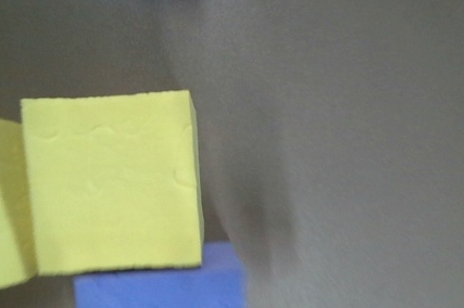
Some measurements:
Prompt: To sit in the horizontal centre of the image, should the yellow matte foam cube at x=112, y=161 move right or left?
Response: Right.

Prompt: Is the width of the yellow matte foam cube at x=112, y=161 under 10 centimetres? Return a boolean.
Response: True

